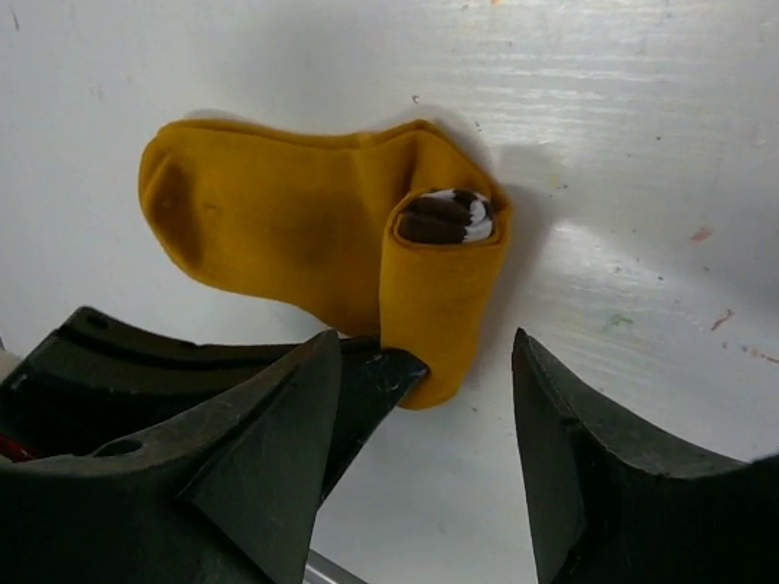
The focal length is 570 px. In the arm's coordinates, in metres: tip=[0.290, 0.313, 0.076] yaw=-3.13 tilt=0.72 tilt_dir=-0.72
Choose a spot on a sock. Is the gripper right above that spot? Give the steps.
Sock: pixel (269, 214)
Where the gripper would land: (535, 266)
Error right in the image ≈ -0.125 m
Error up in the image ≈ 0.000 m
Image right, in the arm's axes = (cos(yaw), sin(yaw)) = (cos(-3.13), sin(-3.13)) = (-1.000, -0.012)
Image up, in the arm's axes = (-sin(yaw), cos(yaw)) = (0.012, -1.000)
Move = error right × image right + error up × image up = -0.125 × (-1.000, -0.012) + 0.000 × (0.012, -1.000) = (0.125, 0.002) m
New position = tip + move = (0.290, 0.313) + (0.125, 0.002) = (0.415, 0.315) m
Length of the move = √(0.125² + 0.002²) = 0.125 m
Lined up (within 0.02 m)? 0.125 ≥ 0.02, so no
